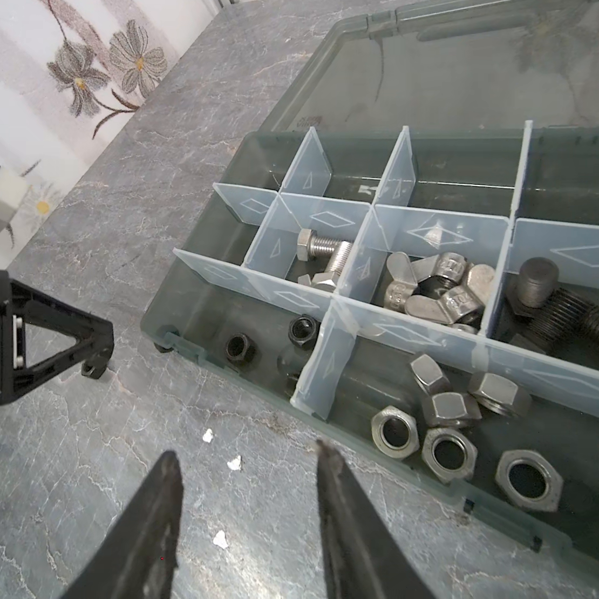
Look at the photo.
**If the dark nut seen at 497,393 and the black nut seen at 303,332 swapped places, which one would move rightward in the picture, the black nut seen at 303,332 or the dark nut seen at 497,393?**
the black nut

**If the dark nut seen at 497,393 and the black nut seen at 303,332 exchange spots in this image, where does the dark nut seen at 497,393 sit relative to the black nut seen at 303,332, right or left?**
left

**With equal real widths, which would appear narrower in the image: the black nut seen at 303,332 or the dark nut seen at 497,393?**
the black nut

